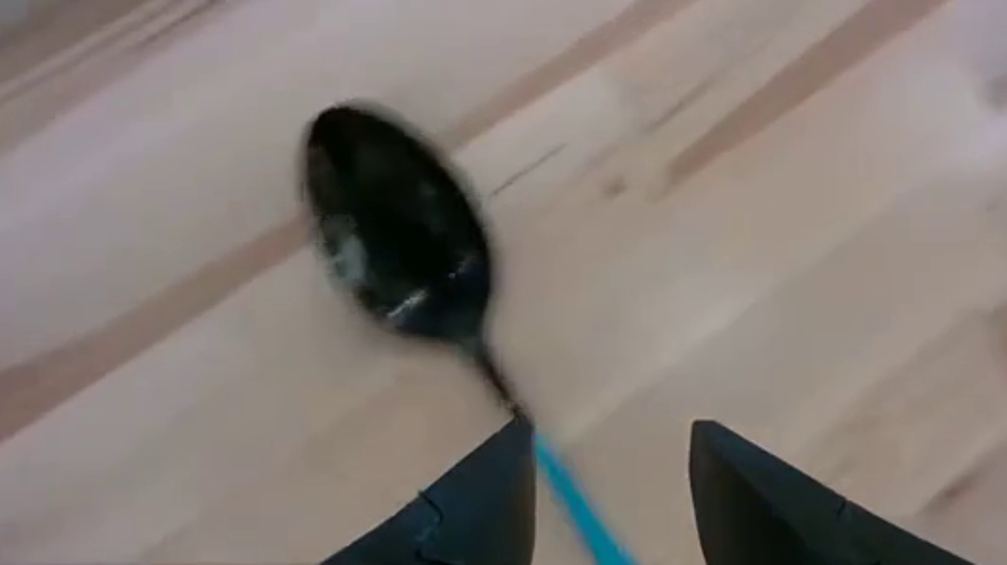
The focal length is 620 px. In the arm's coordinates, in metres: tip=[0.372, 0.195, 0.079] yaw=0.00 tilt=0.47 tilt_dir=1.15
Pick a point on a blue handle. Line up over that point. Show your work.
Blue handle: pixel (609, 558)
Where the gripper would land: (556, 432)
Offset right in the image ~ 0.016 m
Offset up in the image ~ -0.037 m
Image right, in the arm's axes = (cos(yaw), sin(yaw)) = (cos(0.00), sin(0.00)) = (1.000, 0.000)
Image up, in the arm's axes = (-sin(yaw), cos(yaw)) = (0.000, 1.000)
Move = offset right * image right + offset up * image up = 0.016 * (1.000, 0.000) + (-0.037) * (0.000, 1.000) = (0.016, -0.037) m
New position = tip + move = (0.372, 0.195) + (0.016, -0.037) = (0.388, 0.158) m
Distance to move = sqrt(0.016**2 + (-0.037)**2) = 0.040 m
Lined up already (within 0.02 m)? 0.040 >= 0.02, so no
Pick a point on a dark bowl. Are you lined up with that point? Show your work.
Dark bowl: pixel (397, 226)
Where the gripper would land: (556, 432)
Offset right in the image ~ -0.043 m
Offset up in the image ~ 0.049 m
Image right, in the arm's axes = (cos(yaw), sin(yaw)) = (cos(0.00), sin(0.00)) = (1.000, 0.000)
Image up, in the arm's axes = (-sin(yaw), cos(yaw)) = (0.000, 1.000)
Move = offset right * image right + offset up * image up = -0.043 * (1.000, 0.000) + 0.049 * (0.000, 1.000) = (-0.043, 0.049) m
New position = tip + move = (0.372, 0.195) + (-0.043, 0.049) = (0.329, 0.244) m
Distance to move = sqrt((-0.043)**2 + 0.049**2) = 0.065 m
Lined up (within 0.02 m)? 0.065 >= 0.02, so no
